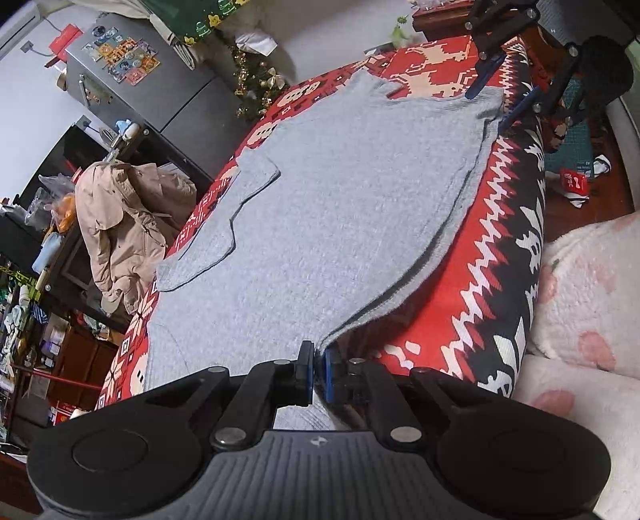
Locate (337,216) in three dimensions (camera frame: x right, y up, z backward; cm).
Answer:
(1.7, 5.8, -27.5)

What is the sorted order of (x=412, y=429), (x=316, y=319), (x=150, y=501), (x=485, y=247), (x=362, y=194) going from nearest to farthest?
1. (x=150, y=501)
2. (x=412, y=429)
3. (x=485, y=247)
4. (x=316, y=319)
5. (x=362, y=194)

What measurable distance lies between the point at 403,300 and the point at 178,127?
161.7 cm

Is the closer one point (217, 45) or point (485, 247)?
point (485, 247)

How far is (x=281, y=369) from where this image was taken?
0.105 metres

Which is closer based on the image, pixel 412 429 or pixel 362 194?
pixel 412 429

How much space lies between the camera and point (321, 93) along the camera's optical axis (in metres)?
0.494

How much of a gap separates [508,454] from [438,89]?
38.5 centimetres

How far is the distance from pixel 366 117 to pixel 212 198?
328 millimetres

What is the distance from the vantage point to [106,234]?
84.9 centimetres

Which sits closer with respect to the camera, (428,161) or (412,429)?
(412,429)

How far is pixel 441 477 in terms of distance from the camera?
45mm

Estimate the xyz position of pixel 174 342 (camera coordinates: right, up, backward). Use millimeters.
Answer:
(-181, -80, -335)

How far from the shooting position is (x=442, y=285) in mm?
185

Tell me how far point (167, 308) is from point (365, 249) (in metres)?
0.314

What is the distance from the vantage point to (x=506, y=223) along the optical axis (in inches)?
6.86

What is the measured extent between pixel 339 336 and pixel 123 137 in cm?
166.0

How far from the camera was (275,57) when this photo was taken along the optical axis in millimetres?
1224

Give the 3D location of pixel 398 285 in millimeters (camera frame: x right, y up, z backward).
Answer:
(52, -5, -192)

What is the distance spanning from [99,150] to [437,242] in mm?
2153

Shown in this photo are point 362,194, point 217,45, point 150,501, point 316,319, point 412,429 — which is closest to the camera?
point 150,501

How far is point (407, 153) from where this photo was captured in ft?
0.844

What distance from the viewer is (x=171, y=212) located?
1042 millimetres
